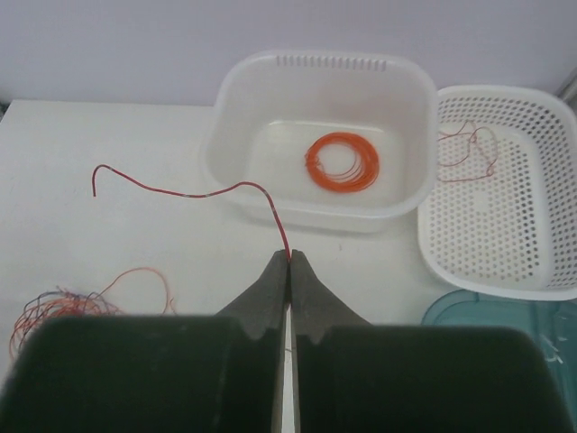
Along the viewing direction, how far away is the surface at (351,141), in millimetres? Answer: 684
From this vantage point, how far off is the perforated white basket at pixel (514,234), in millimetres? Answer: 579
What's the z-distance of the surface at (374,238) from the camera, in millimetres? Answer: 606
Camera distance of the surface at (354,273), in millimetres? Answer: 588
Farther one, the surface at (348,209) or the surface at (200,300)? Answer: surface at (200,300)
Say the depth of the surface at (24,217). Report lengths in millimetres. Answer: 703
What's the depth of the surface at (233,146) in this frame, in millimetres? Answer: 625
